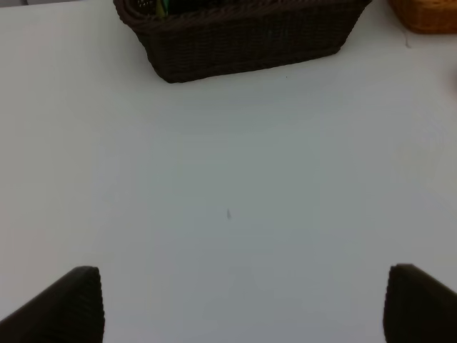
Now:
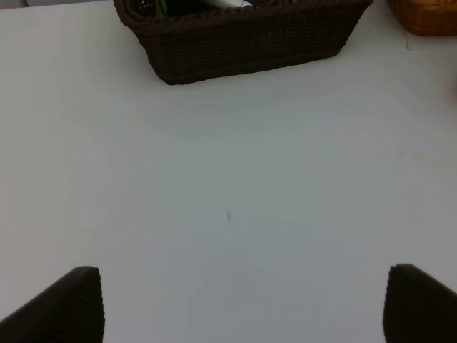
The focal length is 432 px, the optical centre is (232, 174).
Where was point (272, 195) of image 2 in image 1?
[271, 193]
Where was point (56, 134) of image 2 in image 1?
[56, 132]
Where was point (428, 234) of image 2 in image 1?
[427, 232]
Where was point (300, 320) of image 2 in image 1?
[299, 318]
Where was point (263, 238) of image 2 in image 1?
[262, 236]
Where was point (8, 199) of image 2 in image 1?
[8, 197]
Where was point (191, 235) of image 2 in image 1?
[191, 233]
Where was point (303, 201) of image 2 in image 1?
[302, 199]
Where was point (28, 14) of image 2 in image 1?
[28, 12]
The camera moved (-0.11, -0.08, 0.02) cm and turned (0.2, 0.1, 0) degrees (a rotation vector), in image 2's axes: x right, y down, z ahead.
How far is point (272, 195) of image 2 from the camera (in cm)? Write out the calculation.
Same point in image 1: (271, 193)
Lens distortion: small
Without the rotation = (271, 193) rotated by (-0.2, -0.1, 0) degrees = (270, 195)
Disparity in x = 270 − 272 = -2 px, too small to triangulate
Depth by eye ≈ 43.7 cm
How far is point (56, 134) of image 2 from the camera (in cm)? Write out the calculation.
Same point in image 1: (56, 132)
Lens distortion: small
Without the rotation = (56, 132) rotated by (-0.2, -0.1, 0) degrees = (55, 133)
Disparity in x = 55 − 56 = -1 px, too small to triangulate
Depth by eye ≈ 48.2 cm
